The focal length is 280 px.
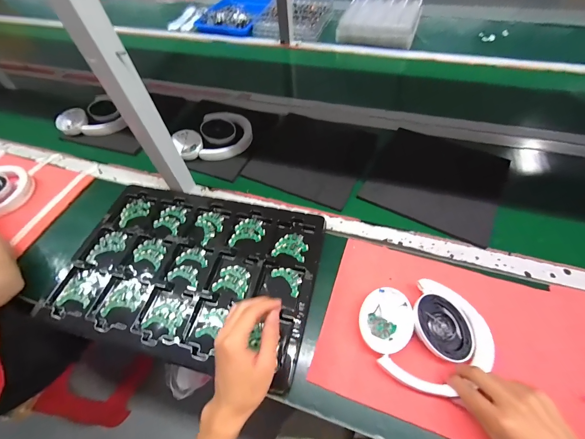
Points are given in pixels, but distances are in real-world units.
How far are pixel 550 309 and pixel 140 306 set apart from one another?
67.5cm

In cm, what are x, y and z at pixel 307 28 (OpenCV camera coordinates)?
(5.4, -69.4, 100.7)

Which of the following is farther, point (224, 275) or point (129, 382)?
point (129, 382)

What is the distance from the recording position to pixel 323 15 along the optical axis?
104.0 cm

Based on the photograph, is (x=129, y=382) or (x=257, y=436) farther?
(x=129, y=382)

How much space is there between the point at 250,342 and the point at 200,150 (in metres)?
0.494

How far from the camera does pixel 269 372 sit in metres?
0.321

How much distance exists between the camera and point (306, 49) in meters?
1.029

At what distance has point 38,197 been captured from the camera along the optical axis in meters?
0.671

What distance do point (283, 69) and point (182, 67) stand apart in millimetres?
1184

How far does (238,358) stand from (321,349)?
16.9 cm

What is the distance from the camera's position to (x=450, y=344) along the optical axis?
0.398 meters

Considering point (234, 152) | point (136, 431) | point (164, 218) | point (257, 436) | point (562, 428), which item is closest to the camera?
point (562, 428)

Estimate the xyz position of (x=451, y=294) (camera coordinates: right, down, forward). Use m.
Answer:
(0.247, 0.118, 0.431)

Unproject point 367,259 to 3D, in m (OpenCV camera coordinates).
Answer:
(0.138, 0.074, 0.510)

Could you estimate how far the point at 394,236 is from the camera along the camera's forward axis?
0.541 metres

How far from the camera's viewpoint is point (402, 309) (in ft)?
1.419

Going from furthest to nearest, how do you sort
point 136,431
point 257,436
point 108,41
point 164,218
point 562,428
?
point 136,431 → point 257,436 → point 164,218 → point 108,41 → point 562,428

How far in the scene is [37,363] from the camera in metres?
0.721

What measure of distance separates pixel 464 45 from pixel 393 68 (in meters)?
0.250

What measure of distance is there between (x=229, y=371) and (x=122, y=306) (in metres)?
0.287

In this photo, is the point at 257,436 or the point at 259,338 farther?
the point at 257,436

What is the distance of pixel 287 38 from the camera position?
0.993 metres
